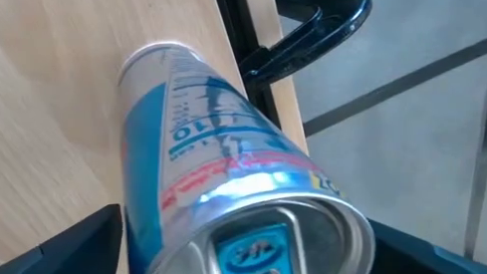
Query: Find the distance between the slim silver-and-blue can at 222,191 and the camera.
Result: It's roughly 6 centimeters from the lens.
